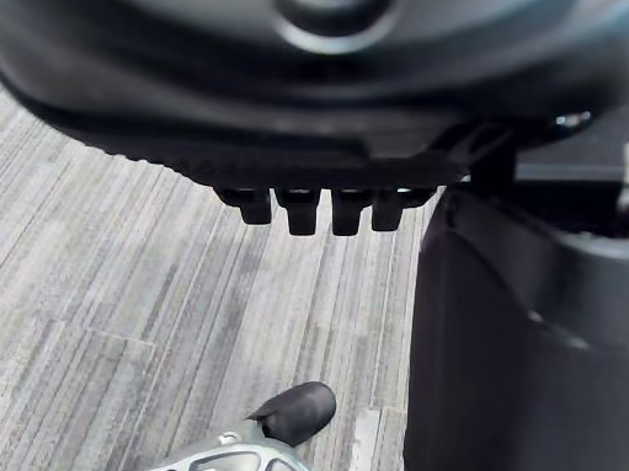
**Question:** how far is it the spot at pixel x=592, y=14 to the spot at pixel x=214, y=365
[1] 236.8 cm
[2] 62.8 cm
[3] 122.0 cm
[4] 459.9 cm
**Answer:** 2

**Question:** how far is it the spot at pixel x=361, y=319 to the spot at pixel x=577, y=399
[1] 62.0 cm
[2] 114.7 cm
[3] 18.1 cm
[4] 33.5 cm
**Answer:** 1

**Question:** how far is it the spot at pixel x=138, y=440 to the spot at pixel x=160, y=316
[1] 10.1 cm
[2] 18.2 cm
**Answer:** 2

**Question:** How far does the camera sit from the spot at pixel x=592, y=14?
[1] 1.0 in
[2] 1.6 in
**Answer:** 2

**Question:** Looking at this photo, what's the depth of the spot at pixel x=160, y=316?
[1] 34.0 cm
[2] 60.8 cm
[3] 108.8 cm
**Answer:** 2

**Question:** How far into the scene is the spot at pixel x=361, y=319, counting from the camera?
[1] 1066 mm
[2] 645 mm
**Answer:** 2

